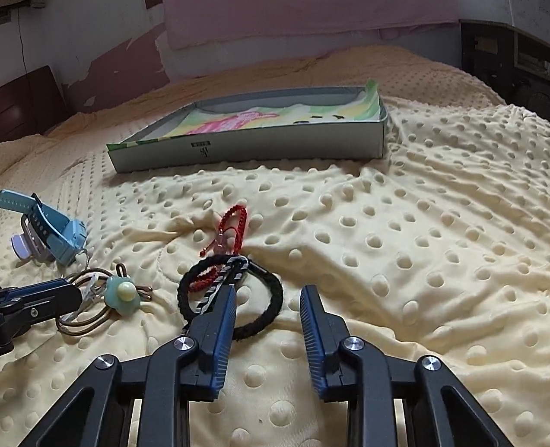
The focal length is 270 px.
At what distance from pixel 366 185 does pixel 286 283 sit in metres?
0.097

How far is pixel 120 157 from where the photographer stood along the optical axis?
303mm

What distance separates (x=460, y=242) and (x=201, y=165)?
0.810 feet

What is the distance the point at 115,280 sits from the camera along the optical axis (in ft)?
0.440

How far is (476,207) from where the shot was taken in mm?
162

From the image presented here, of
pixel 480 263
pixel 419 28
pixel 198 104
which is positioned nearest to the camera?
pixel 480 263

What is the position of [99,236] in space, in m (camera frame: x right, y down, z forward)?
(-0.153, 0.011, 0.194)

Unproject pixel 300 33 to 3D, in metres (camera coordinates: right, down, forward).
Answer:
(0.117, -0.814, 0.920)

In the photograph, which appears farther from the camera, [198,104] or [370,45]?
[370,45]

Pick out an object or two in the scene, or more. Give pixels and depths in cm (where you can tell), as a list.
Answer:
- open shallow box (246,150): 25.1 cm
- black braided bracelet (267,301)
- black-and-white band (230,271)
- red cord bracelet (230,223)

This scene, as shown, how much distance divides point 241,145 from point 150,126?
243 mm

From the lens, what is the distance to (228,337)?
0.310 feet

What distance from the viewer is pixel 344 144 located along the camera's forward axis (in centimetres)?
22.3

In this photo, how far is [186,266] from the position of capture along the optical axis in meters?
0.157

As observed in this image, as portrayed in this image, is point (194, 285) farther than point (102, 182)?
No

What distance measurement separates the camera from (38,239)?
20.4 centimetres

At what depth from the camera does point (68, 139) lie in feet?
2.183

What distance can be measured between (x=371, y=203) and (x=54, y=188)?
0.496 metres
